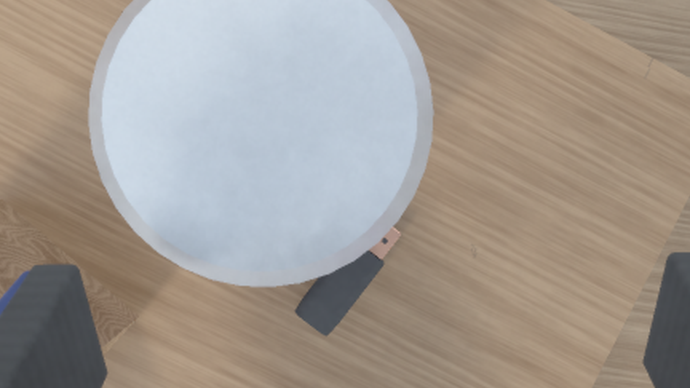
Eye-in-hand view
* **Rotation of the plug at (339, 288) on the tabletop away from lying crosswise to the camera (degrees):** 52
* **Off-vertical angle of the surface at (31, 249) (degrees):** 0
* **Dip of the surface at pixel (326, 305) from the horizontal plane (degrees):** 0
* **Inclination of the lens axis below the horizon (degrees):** 87
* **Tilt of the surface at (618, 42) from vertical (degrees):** 87
